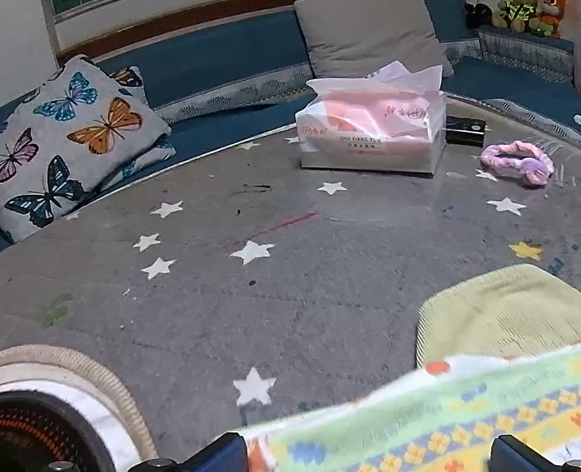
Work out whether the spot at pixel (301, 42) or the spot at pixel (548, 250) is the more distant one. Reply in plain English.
the spot at pixel (301, 42)
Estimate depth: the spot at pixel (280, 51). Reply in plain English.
About 5.8 feet from the camera.
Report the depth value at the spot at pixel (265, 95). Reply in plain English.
5.9 feet, roughly.
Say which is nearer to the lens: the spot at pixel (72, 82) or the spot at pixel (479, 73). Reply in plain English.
Looks like the spot at pixel (72, 82).
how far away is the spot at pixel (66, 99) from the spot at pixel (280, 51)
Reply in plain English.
~2.8 feet
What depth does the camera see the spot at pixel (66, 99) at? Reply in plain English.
The spot at pixel (66, 99) sits about 4.4 feet away.
